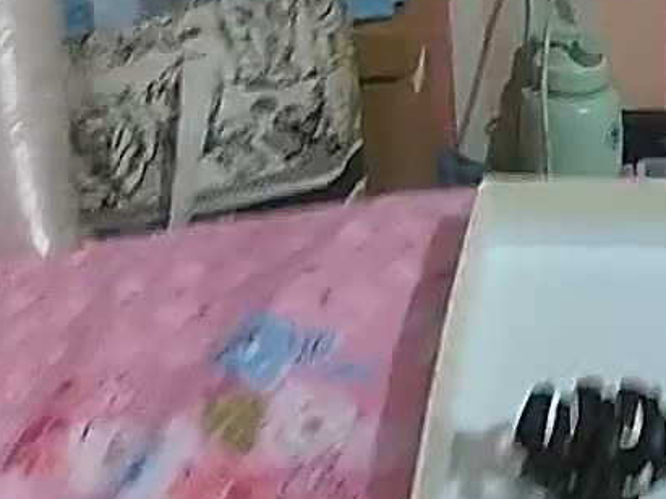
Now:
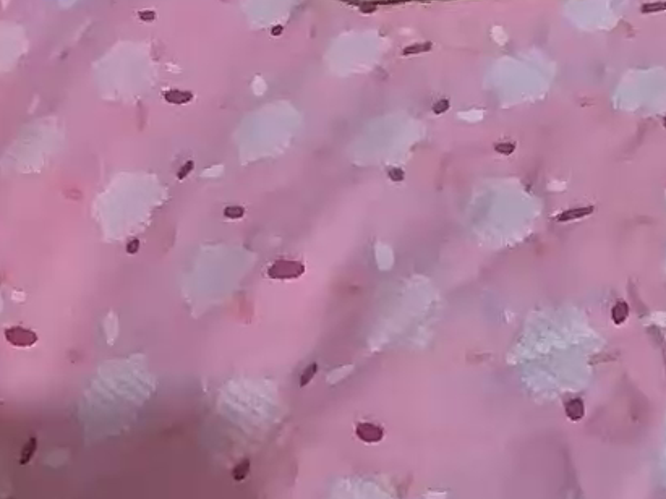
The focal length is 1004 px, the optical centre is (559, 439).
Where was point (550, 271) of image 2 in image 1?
out of view
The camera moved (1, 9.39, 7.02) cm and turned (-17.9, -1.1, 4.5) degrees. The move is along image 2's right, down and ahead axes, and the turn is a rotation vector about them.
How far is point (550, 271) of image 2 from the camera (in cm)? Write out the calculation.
Same point in image 1: out of view, so can't triangulate
Depth by eye ≈ 16.5 cm
